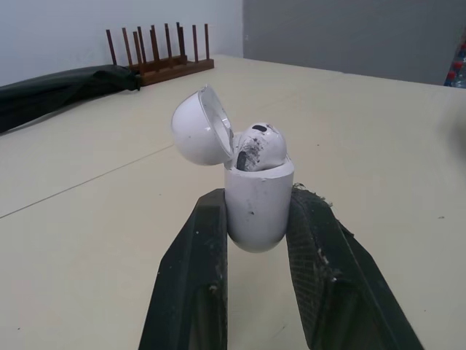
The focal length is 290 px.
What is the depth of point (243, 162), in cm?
8.0
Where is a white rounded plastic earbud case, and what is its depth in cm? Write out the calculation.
Pixel: (258, 187)
Opposite edges: (199, 90), (284, 233)
Apparent size = sqrt((284 - 199)**2 + (233 - 90)**2) = 166 px
Actual size ~ 4.8 cm
Depth = focal length * actual size / apparent size = 290 * 4.8 / 166 = 8.4 cm
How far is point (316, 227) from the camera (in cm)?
7.0
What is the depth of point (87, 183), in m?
0.27
